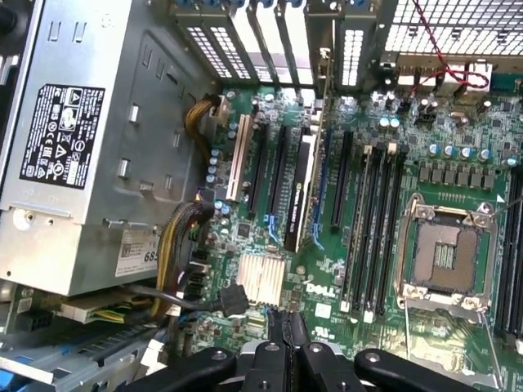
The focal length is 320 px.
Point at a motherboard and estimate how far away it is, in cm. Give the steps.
Pixel: (356, 220)
Opposite edges: (353, 355), (360, 97)
Size in the image = √((360 - 353)² + (355 - 97)²) = 258 px
True size ≈ 24.0 cm
Depth = focal length · true size / size in the image = 320 · 24.0 / 258 = 29.8 cm
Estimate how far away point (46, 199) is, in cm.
20.0
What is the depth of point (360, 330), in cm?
28.6
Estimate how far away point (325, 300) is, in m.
0.296
